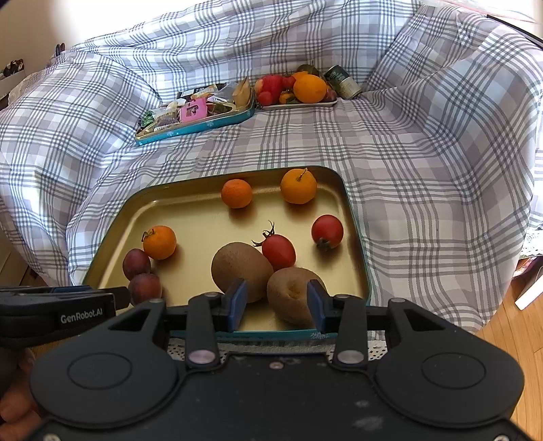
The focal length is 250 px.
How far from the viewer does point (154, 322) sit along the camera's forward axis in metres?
0.070

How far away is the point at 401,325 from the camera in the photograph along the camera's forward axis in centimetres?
6.8

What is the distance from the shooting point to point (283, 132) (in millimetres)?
463

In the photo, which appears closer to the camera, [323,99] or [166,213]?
[166,213]

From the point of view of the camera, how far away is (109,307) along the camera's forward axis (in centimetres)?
12.9

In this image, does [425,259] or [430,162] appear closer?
[425,259]

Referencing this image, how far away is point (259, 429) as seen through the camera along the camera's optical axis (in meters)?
0.035

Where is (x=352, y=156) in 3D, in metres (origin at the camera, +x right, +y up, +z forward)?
(0.114, 0.101, 0.374)

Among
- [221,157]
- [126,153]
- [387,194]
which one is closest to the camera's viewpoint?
[387,194]

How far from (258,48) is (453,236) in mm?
621

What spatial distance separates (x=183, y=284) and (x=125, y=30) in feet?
2.338

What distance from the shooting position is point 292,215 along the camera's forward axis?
0.309 metres

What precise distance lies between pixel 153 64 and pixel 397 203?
0.698 meters

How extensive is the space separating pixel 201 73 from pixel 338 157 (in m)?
0.513

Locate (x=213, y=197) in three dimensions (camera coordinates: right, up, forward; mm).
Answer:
(-91, 35, 349)

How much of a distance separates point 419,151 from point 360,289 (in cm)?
27.7

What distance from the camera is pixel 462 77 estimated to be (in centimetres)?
24.2

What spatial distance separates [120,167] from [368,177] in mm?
501

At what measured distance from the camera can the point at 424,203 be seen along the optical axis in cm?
29.7

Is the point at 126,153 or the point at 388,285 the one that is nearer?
the point at 388,285

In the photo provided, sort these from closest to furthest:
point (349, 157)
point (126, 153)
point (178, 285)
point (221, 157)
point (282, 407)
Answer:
point (282, 407) → point (178, 285) → point (349, 157) → point (221, 157) → point (126, 153)

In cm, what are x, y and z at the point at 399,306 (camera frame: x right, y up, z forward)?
(4.4, -3.0, 8.1)

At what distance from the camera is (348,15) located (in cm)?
44.0
